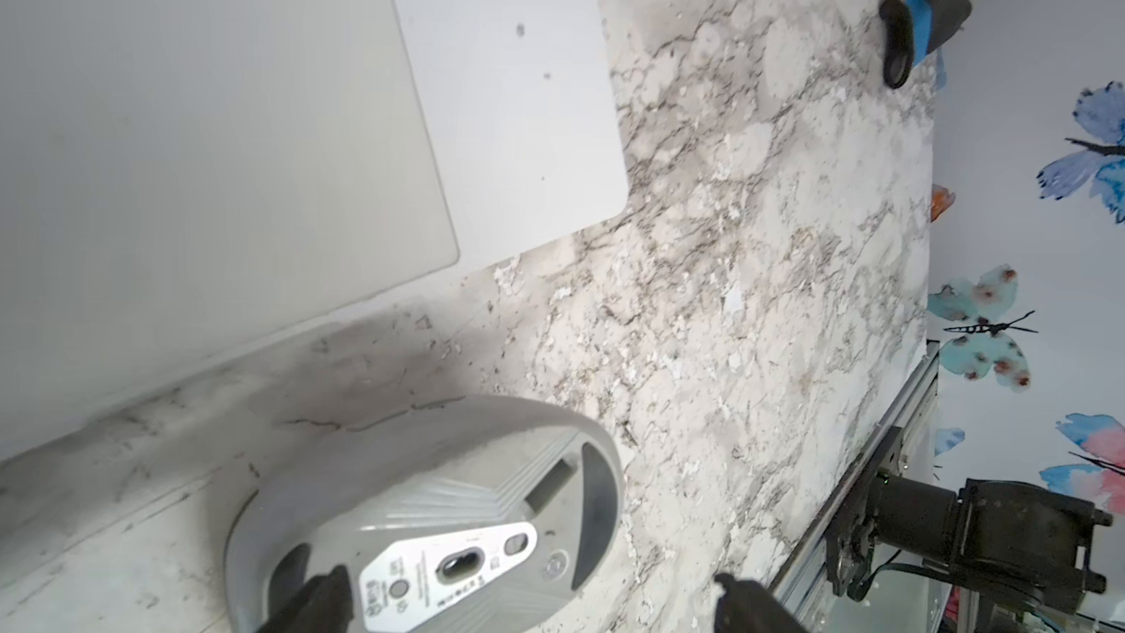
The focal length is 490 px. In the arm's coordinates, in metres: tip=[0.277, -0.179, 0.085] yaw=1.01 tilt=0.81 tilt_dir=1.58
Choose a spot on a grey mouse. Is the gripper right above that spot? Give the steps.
Grey mouse: at (430, 544)
Going straight down, the gripper lands at: (454, 544)
Error right in the image ~ -0.006 m
Error up in the image ~ 0.001 m
Image right, in the arm's axes = (cos(yaw), sin(yaw)) = (cos(1.01), sin(1.01)) = (0.532, 0.847)
Image up, in the arm's axes = (-sin(yaw), cos(yaw)) = (-0.847, 0.532)
Move = error right * image right + error up * image up = -0.006 * (0.532, 0.847) + 0.001 * (-0.847, 0.532) = (-0.004, -0.005) m
New position = tip + move = (0.277, -0.179) + (-0.004, -0.005) = (0.273, -0.184) m
Length of the move = sqrt((-0.004)**2 + (-0.005)**2) = 0.006 m
Lined up (within 0.02 m)? 0.006 < 0.02, so yes
